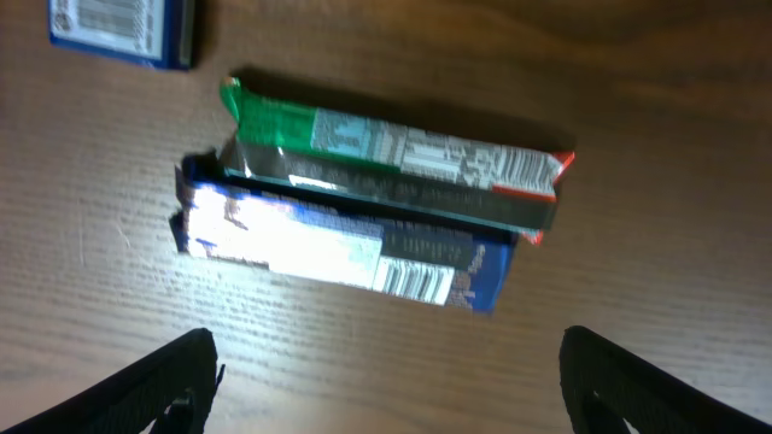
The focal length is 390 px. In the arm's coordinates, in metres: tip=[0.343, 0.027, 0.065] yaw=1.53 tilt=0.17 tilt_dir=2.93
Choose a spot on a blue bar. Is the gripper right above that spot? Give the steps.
Blue bar: at (326, 246)
Spot straight below the gripper: (378, 267)
Offset right in the picture ≈ -0.019 m
Offset up in the picture ≈ 0.009 m
Picture right, in the arm's axes = (cos(yaw), sin(yaw)) = (cos(1.53), sin(1.53)) = (0.041, 0.999)
Picture up, in the arm's axes = (-sin(yaw), cos(yaw)) = (-0.999, 0.041)
Move = offset right × picture right + offset up × picture up = -0.019 × (0.041, 0.999) + 0.009 × (-0.999, 0.041) = (-0.010, -0.019) m
Target = tip + move = (0.343, 0.027) + (-0.010, -0.019) = (0.333, 0.008) m
Distance to move = √((-0.010)² + (-0.019)²) = 0.021 m
Lined up (within 0.02 m)? 0.021 ≥ 0.02, so no
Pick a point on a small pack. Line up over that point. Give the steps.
Small pack: at (121, 24)
Spot straight below the gripper: (378, 267)
Offset right in the picture ≈ -0.082 m
Offset up in the picture ≈ 0.086 m
Picture right, in the arm's axes = (cos(yaw), sin(yaw)) = (cos(1.53), sin(1.53)) = (0.041, 0.999)
Picture up, in the arm's axes = (-sin(yaw), cos(yaw)) = (-0.999, 0.041)
Move = offset right × picture right + offset up × picture up = -0.082 × (0.041, 0.999) + 0.086 × (-0.999, 0.041) = (-0.089, -0.078) m
Target = tip + move = (0.343, 0.027) + (-0.089, -0.078) = (0.254, -0.051) m
Distance to move = √((-0.089)² + (-0.078)²) = 0.118 m
Lined up before moving (within 0.02 m)? 0.118 ≥ 0.02, so no
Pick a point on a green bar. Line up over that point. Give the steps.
Green bar: at (398, 138)
Spot straight below the gripper: (378, 267)
Offset right in the picture ≈ 0.008 m
Offset up in the picture ≈ 0.049 m
Picture right, in the arm's axes = (cos(yaw), sin(yaw)) = (cos(1.53), sin(1.53)) = (0.041, 0.999)
Picture up, in the arm's axes = (-sin(yaw), cos(yaw)) = (-0.999, 0.041)
Move = offset right × picture right + offset up × picture up = 0.008 × (0.041, 0.999) + 0.049 × (-0.999, 0.041) = (-0.049, 0.010) m
Target = tip + move = (0.343, 0.027) + (-0.049, 0.010) = (0.294, 0.037) m
Distance to move = √((-0.049)² + 0.010²) = 0.050 m
Lined up before moving (within 0.02 m)? 0.050 ≥ 0.02, so no
